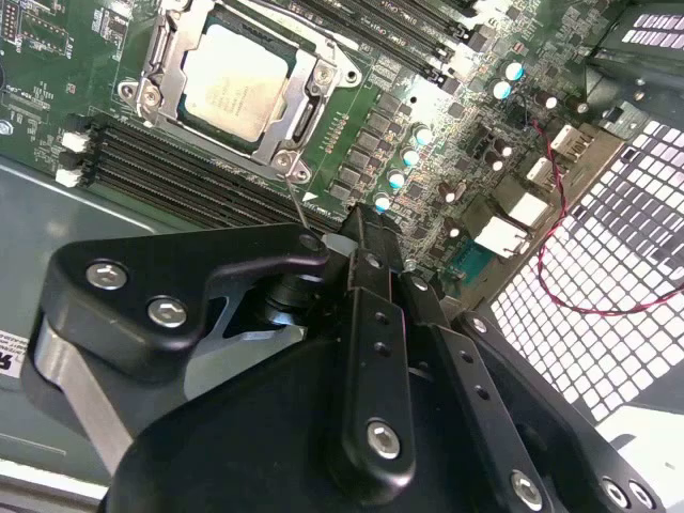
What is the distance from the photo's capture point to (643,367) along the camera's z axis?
139 millimetres

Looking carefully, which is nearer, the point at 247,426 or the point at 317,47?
the point at 247,426

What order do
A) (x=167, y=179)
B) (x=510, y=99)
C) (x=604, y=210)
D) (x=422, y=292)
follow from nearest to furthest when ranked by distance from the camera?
(x=422, y=292) < (x=604, y=210) < (x=510, y=99) < (x=167, y=179)

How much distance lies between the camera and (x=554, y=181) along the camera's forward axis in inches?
8.36

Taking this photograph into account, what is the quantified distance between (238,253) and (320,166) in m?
0.141

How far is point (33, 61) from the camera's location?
0.199 m

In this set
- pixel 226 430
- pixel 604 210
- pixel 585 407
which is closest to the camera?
pixel 226 430

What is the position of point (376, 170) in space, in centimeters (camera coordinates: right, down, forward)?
(2.0, -4.5, 22.6)

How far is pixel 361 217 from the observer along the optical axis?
150mm

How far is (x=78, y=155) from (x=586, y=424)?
234 millimetres

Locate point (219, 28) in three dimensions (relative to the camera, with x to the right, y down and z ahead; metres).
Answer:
(-0.053, -0.100, 0.185)

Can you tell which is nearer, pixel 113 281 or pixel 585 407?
pixel 113 281

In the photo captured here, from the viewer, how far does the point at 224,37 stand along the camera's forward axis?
18.7 centimetres

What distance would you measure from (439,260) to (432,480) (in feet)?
0.648

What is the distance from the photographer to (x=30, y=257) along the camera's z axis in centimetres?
18.4

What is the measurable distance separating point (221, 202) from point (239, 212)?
0.037 ft

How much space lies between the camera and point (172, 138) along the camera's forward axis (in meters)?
0.216

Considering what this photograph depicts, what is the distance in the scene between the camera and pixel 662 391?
0.131 m

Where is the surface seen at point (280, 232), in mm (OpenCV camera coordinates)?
(-15, -6, 107)

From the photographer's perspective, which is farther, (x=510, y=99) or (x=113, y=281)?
(x=510, y=99)

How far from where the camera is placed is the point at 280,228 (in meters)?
0.109

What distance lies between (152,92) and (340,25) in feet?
0.307

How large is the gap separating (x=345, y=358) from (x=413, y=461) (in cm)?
2.2
